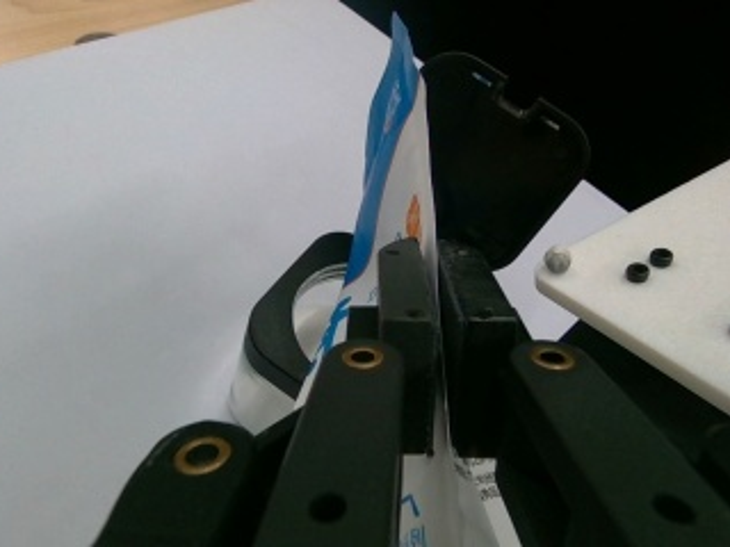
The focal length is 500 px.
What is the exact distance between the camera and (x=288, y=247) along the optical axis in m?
0.306

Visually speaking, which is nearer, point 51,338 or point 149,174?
point 51,338

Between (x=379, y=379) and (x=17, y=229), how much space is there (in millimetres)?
265

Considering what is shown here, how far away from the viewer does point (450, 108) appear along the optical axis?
0.185 m

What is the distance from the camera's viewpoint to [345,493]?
51 millimetres

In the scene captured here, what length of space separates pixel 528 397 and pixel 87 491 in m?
0.203

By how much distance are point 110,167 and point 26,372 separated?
134 millimetres

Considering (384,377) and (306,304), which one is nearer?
(384,377)

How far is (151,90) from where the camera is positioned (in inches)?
13.75

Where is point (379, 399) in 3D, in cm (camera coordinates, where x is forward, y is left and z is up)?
(6.5, -0.2, -1.7)

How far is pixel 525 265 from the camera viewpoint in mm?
361

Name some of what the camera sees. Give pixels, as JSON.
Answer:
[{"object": "clear jar", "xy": [274, 365]}]

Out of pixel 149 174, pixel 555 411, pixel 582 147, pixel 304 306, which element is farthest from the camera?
pixel 149 174

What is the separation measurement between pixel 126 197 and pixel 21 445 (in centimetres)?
14.4

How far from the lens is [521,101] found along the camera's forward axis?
0.585 ft

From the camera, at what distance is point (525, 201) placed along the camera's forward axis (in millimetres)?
189

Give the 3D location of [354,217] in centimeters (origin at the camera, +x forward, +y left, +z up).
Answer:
(33.8, 0.7, 3.8)

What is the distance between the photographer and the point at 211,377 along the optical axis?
244 mm
